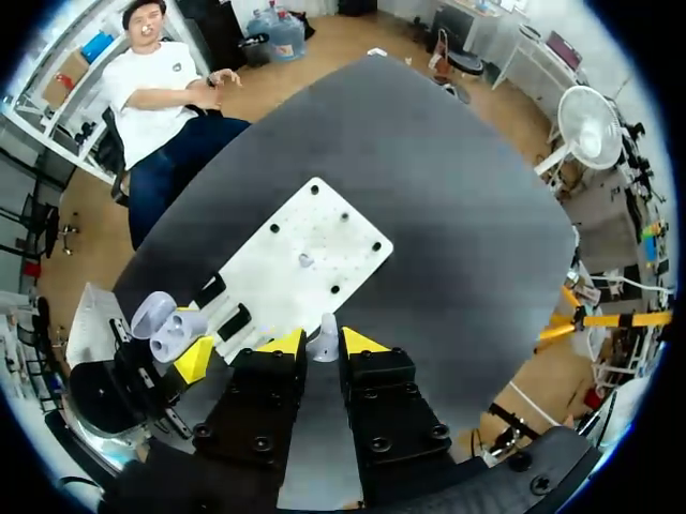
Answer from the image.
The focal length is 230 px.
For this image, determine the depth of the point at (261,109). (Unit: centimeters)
Approx. 127 cm
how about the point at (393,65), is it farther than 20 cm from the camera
Yes
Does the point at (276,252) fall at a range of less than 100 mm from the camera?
No
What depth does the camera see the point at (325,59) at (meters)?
Approx. 1.34 m
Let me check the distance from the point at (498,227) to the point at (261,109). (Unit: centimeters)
Approx. 152 cm
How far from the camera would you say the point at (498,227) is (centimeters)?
Approx. 31 cm
